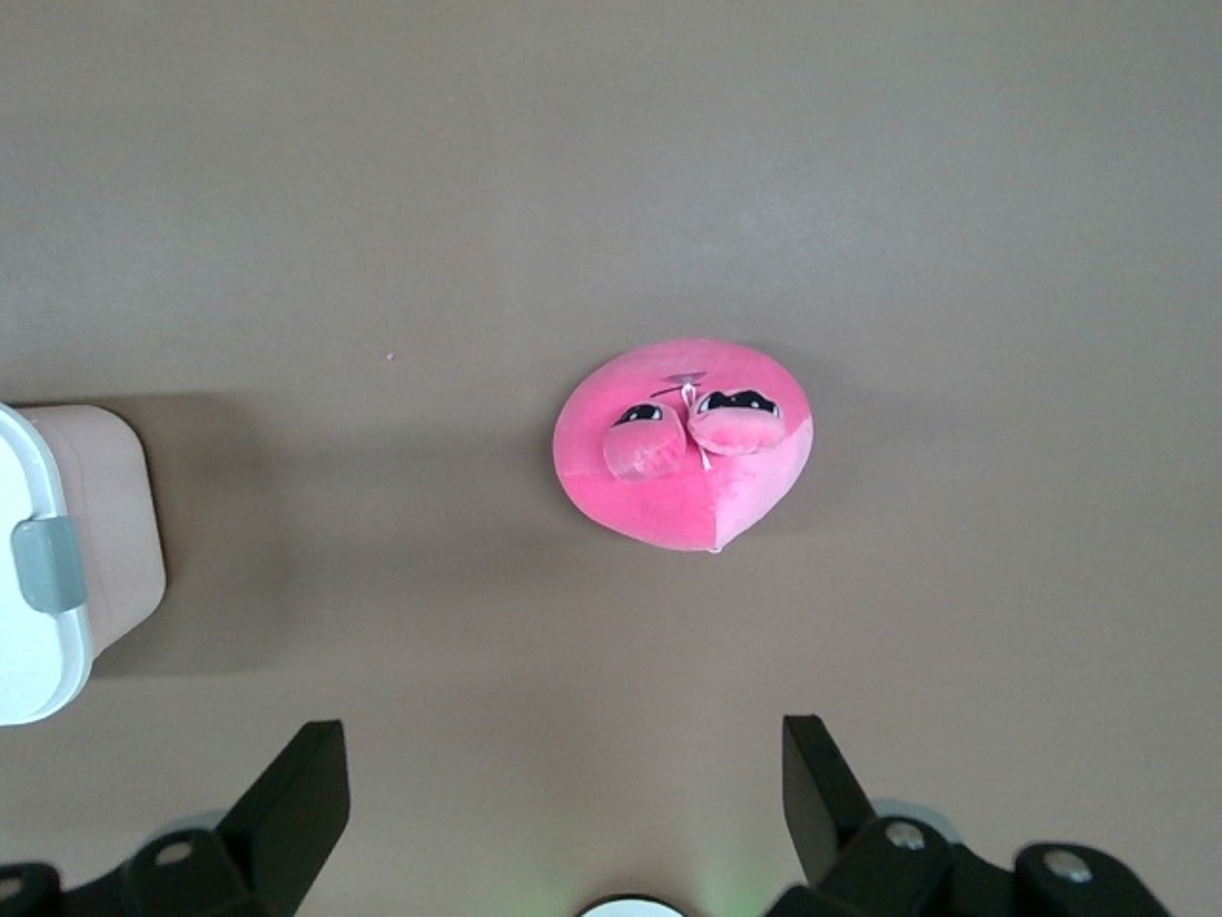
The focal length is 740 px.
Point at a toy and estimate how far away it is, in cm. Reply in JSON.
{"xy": [680, 440], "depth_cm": 43.4}
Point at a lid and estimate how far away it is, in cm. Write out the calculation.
Pixel: (44, 625)
Opposite edges: (45, 446), (45, 715)
Apparent size = 715 - 446 = 269 px
Physical size ≈ 19.1 cm
Distance from the camera = focal length * physical size / apparent size = 740 * 19.1 / 269 = 52.5 cm
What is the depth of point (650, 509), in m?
0.492
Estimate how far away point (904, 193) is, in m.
0.575
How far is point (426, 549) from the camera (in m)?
0.647
